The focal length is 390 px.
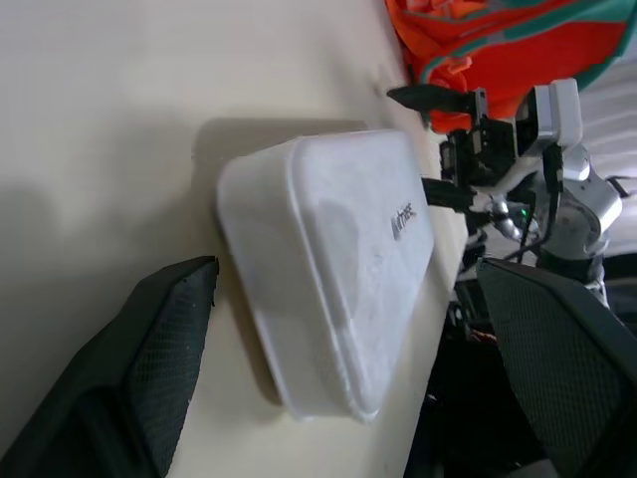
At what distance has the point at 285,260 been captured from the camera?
0.317ft

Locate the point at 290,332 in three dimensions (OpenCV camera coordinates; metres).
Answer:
(-0.007, 0.024, 0.103)

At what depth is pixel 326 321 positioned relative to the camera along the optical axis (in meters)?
0.097

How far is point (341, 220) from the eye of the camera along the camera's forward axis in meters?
0.107

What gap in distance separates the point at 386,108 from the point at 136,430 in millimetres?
320

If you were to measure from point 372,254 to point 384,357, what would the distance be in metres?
0.032

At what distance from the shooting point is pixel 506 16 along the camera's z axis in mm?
371

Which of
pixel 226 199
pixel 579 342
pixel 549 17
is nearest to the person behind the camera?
pixel 579 342

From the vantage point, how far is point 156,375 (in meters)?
0.066

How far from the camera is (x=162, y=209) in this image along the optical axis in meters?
0.100

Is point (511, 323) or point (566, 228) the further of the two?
point (566, 228)

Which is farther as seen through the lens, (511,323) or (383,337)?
(383,337)

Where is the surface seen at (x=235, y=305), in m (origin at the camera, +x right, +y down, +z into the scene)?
(-0.025, 0.019, 0.116)

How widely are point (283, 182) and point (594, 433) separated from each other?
7.5 cm

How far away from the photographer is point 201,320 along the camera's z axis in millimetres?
86

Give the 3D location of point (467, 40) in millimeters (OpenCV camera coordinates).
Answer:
(148, -200, 386)

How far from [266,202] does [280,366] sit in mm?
48

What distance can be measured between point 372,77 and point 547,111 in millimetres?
133

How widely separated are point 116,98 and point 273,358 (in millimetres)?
78

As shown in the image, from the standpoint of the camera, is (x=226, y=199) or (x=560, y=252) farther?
(x=560, y=252)

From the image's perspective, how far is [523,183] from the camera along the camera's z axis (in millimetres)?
295

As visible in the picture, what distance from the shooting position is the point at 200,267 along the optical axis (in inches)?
3.31

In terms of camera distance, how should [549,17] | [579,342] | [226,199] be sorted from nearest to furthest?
[579,342] → [226,199] → [549,17]
